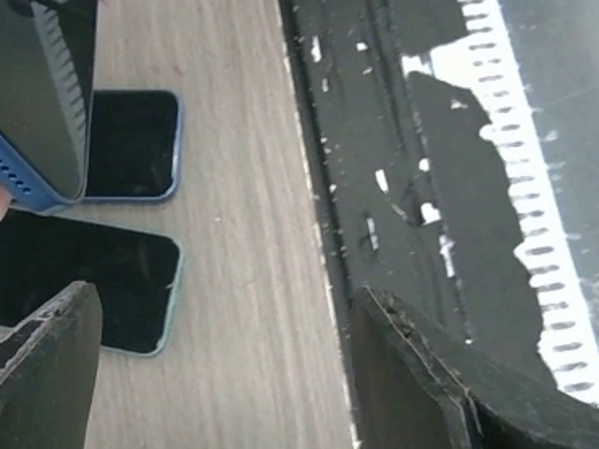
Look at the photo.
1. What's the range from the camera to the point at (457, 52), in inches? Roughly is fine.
Depth: 17 in.
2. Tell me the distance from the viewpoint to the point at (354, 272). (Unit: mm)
Somewhere near 409 mm.
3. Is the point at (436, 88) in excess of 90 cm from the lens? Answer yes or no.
no
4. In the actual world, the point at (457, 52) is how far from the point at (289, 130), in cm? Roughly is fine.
Best guess: 12 cm.
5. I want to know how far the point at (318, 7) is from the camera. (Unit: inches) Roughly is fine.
Around 18 in.
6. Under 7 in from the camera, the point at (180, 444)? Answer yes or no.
no
